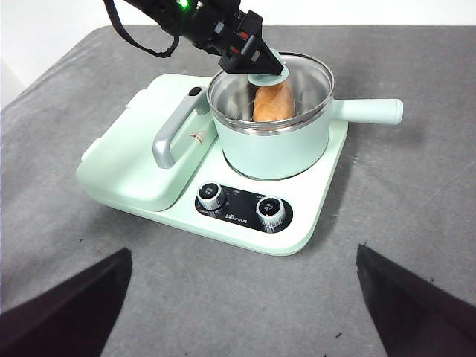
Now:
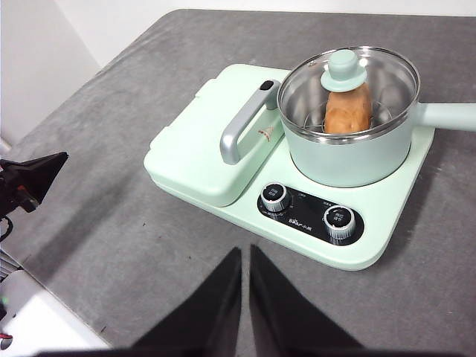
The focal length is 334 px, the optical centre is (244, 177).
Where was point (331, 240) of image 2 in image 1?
[265, 229]
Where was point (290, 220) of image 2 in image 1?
[227, 216]
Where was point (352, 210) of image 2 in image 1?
[281, 200]
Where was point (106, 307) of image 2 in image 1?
hidden
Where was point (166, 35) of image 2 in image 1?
[94, 51]
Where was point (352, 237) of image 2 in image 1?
[284, 224]
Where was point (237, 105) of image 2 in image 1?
[169, 113]
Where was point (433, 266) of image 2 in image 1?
[357, 243]
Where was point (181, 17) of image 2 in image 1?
[109, 33]
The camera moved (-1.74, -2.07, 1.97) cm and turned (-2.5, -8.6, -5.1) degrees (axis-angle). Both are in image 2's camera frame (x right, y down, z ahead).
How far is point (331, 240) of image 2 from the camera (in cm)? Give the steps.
Match in image 1: (265, 229)
Lens distortion: small
With the camera's turn undone = (265, 229) rotated by (2.5, 8.6, 5.1) degrees = (312, 219)
Shift in y = 219 − 240 = -21 px
Pixels from centre = 219 − 177 = 42 px
Depth = (focal length × move down − pixels from centre × move ahead) / shift = (334 × (-2.07) − 42 × 1.97) / (-21) = (-691.38 − 82.74) / (-21) = -774.12 / (-21) = 36.9 cm
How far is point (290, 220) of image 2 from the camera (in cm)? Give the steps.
Match in image 1: (227, 216)
Lens distortion: small
With the camera's turn undone = (227, 216) rotated by (2.5, 8.6, 5.1) degrees = (274, 202)
Shift in y = 202 − 220 = -18 px
Pixels from centre = 202 − 177 = 25 px
Depth = (focal length × move down − pixels from centre × move ahead) / shift = (334 × (-2.07) − 25 × 1.97) / (-18) = (-691.38 − 49.25) / (-18) = -740.63 / (-18) = 41.1 cm
